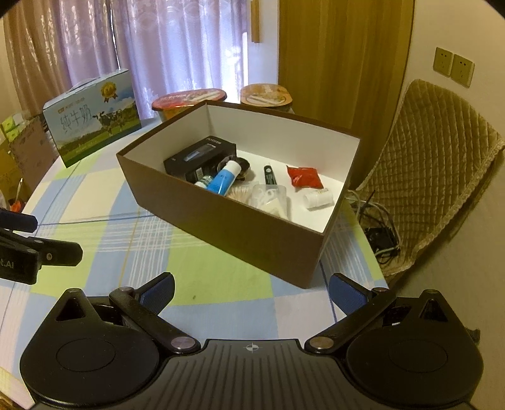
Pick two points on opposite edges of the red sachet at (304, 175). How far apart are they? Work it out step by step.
Actual span ~ 3.7 cm
Edges: (304, 187), (305, 167)
Span in the image = sqrt((305 - 304)**2 + (187 - 167)**2) = 20 px
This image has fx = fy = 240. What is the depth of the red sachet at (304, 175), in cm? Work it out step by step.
Depth = focal length * actual span / span in the image = 240 * 3.7 / 20 = 44.4 cm
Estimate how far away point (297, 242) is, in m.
0.241
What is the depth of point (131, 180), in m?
0.363
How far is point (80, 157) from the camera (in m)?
0.555
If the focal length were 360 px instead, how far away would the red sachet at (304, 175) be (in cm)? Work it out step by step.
Depth = focal length * actual span / span in the image = 360 * 3.7 / 20 = 66.6 cm
